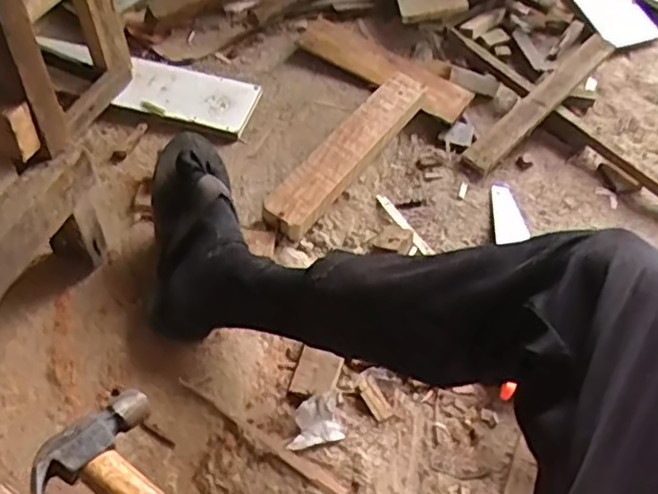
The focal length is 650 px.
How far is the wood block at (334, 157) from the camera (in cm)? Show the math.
Edges: (412, 79), (274, 228)
Physical size ≈ 30.7 cm
Size in the image = √((412 − 274)² + (228 − 79)²) = 203 px
Distance = focal length × physical size / size in the image = 650 × 30.7 / 203 = 98.3 cm
